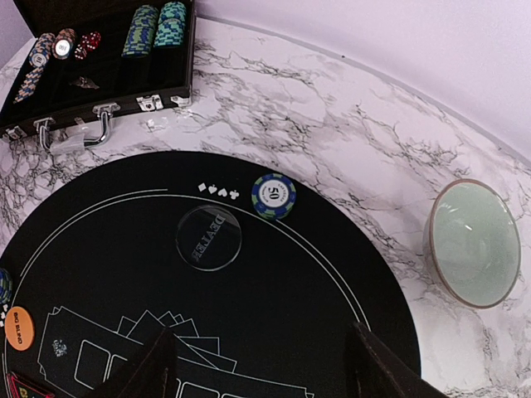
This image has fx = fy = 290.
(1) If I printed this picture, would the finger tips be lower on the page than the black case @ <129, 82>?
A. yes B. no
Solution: A. yes
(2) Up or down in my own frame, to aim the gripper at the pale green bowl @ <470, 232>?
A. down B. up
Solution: A. down
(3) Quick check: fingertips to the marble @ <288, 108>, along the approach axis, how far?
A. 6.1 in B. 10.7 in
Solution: B. 10.7 in
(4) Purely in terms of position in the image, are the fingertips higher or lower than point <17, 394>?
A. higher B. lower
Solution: A. higher
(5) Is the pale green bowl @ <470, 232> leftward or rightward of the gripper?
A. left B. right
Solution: B. right
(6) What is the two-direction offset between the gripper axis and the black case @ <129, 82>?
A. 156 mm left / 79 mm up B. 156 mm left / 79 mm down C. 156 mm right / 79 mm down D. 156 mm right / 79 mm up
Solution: A. 156 mm left / 79 mm up
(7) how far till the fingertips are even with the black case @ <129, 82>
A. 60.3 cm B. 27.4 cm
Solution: B. 27.4 cm
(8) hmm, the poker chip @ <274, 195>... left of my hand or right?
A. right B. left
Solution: A. right
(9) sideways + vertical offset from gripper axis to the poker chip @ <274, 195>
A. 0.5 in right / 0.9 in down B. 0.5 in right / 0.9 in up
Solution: A. 0.5 in right / 0.9 in down
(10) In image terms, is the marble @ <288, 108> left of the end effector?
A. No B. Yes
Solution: A. No
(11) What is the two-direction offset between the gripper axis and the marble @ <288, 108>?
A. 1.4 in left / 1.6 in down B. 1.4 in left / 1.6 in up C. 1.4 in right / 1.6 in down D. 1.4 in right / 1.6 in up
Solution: D. 1.4 in right / 1.6 in up
